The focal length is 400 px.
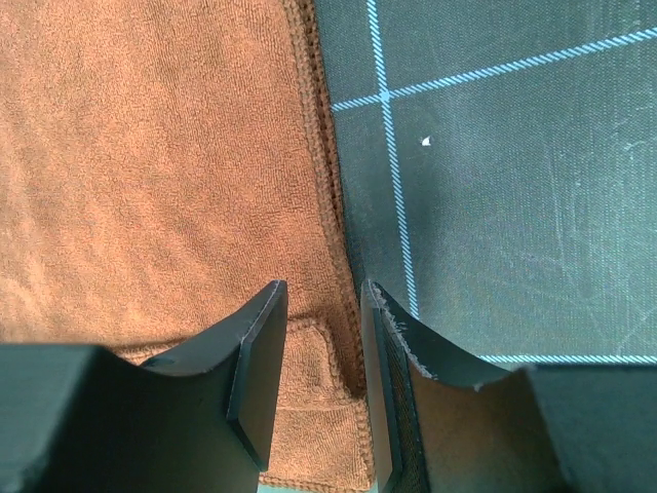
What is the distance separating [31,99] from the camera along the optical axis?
21.4 cm

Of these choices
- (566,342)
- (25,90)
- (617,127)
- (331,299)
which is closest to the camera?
(617,127)

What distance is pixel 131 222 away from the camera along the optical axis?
0.21 metres

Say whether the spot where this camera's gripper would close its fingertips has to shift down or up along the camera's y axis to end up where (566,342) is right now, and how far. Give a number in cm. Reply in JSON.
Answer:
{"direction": "down", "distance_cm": 1.8}

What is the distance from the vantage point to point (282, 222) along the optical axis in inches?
7.06

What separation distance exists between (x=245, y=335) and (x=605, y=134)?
130 millimetres

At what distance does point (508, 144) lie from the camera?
0.14 meters

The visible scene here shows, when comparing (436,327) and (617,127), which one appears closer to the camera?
(617,127)

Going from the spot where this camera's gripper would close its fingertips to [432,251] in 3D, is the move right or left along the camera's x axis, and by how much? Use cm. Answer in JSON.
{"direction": "right", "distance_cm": 4.4}

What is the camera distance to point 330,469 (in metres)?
0.20

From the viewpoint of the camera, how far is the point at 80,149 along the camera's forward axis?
210 mm

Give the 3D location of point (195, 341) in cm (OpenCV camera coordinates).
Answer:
(-2.9, 2.1, 8.7)

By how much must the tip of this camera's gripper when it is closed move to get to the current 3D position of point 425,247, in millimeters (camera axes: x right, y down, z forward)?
(41, -18, 11)

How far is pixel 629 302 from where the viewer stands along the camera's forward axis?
140mm

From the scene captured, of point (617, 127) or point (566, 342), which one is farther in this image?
point (566, 342)

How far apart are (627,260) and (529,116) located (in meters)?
0.06

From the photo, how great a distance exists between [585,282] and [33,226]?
0.940ft

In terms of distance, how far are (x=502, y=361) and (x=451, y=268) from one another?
4.3 cm

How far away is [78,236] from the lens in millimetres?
226

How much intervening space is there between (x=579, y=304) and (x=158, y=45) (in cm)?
20.6

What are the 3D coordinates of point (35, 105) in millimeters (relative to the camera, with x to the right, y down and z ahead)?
(-159, -76, 215)

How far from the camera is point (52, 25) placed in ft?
0.65

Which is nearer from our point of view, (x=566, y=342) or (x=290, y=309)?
(x=566, y=342)

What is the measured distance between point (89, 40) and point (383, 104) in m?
0.15

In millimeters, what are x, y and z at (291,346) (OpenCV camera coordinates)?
(-19, 48, 192)

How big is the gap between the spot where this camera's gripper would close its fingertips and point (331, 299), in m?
0.03

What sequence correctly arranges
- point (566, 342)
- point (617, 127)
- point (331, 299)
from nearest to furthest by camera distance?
point (617, 127), point (566, 342), point (331, 299)
